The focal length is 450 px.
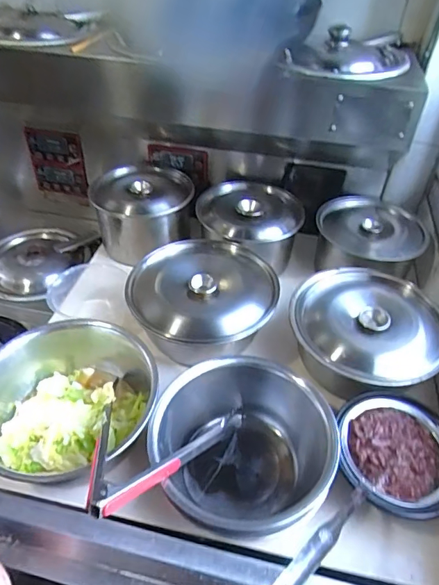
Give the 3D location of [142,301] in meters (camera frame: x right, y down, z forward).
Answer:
(-0.129, 0.015, 0.756)

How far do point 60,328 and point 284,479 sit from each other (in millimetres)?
398

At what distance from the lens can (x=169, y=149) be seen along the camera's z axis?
1031 mm

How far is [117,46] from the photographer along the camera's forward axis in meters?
0.812

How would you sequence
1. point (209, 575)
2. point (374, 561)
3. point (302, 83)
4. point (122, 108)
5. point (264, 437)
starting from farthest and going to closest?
1. point (122, 108)
2. point (302, 83)
3. point (264, 437)
4. point (374, 561)
5. point (209, 575)

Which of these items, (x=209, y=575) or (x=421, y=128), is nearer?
(x=209, y=575)

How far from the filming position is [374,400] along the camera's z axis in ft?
2.175

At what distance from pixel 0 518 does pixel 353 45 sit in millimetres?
896

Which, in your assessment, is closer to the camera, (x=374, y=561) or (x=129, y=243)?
(x=374, y=561)

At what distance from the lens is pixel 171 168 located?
3.413 feet

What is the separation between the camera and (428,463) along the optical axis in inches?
23.54

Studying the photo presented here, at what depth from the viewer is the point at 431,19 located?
32.70 inches

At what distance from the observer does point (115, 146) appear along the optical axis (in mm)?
1142

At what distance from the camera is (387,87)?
719 mm

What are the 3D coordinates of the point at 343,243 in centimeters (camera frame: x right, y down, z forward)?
(28.8, -11.4, 104.2)

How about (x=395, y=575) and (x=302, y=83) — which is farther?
(x=302, y=83)

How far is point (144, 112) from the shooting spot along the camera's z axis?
2.915ft

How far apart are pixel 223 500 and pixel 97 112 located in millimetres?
716

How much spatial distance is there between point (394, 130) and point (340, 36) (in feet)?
0.627

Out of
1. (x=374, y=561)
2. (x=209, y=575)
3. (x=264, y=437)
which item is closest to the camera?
(x=209, y=575)

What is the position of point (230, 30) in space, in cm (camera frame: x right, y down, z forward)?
(1.8, -43.5, 74.5)

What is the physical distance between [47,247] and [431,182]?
91.1 centimetres

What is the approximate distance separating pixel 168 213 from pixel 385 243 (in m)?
0.501
